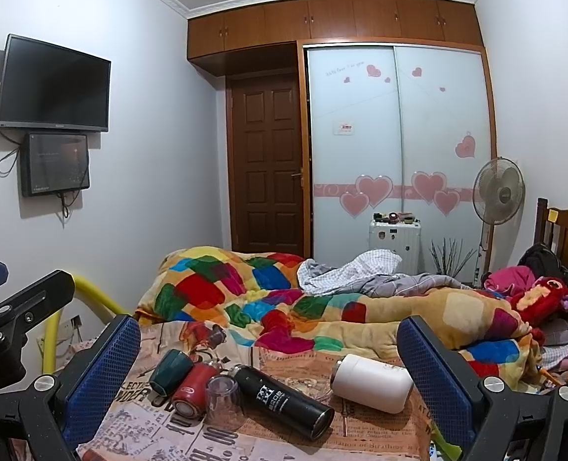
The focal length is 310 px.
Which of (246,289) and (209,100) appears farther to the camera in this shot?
(209,100)

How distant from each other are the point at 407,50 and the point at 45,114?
2453 mm

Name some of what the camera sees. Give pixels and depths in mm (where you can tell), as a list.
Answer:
- dark green cup (169, 369): 523 mm
- red cup (192, 387): 477 mm
- black flask (284, 400): 443 mm
- white bottle (371, 383): 457 mm
- clear glass cup (222, 400)

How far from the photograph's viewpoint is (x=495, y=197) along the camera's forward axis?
1.561 meters

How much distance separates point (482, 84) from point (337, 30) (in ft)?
4.110

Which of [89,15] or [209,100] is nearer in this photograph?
[89,15]

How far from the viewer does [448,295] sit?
80.4cm

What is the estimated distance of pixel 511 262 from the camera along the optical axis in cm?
173.8

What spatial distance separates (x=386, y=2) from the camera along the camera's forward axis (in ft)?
6.203

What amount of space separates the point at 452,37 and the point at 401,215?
5.118 feet

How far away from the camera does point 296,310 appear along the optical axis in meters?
1.044

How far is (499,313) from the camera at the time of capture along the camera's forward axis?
0.716 m

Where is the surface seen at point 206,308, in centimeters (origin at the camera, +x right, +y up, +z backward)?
(-25.4, -25.7, -96.5)

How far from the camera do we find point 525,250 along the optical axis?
1.534 m

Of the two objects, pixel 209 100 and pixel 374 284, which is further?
pixel 209 100

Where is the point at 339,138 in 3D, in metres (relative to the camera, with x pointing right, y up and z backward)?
(0.436, 0.707, -2.275)

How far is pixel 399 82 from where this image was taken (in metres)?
2.060

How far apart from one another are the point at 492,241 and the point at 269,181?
2.182 metres
